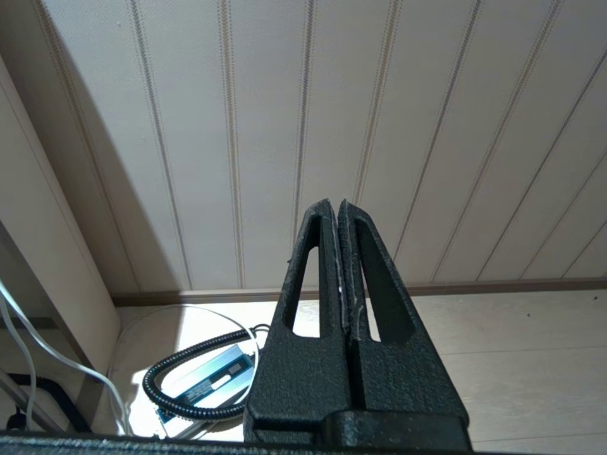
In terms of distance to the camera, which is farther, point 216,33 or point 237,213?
point 237,213

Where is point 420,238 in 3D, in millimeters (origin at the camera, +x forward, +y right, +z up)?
(828, 236, -22)

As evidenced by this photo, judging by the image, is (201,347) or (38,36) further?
(201,347)

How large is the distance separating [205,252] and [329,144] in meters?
0.370

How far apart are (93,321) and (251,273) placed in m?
0.331

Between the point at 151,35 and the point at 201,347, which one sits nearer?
the point at 151,35

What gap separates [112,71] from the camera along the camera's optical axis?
1.913ft

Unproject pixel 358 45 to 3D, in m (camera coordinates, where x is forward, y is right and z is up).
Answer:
(0.552, 0.074, 0.246)

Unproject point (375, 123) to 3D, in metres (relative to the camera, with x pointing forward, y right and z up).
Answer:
(0.639, 0.112, 0.163)

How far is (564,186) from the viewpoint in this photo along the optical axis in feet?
2.338

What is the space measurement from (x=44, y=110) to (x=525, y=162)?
0.777 meters

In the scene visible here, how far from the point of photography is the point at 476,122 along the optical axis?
62.9 cm

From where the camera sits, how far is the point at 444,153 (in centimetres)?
67.4

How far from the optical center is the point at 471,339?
2.741 ft

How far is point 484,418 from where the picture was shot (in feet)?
2.390

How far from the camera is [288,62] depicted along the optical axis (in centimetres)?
57.1

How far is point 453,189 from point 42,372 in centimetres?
89.0

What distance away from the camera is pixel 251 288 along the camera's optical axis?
0.964 meters

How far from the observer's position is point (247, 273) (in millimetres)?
924

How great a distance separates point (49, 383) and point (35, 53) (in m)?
0.613

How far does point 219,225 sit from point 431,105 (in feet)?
1.470
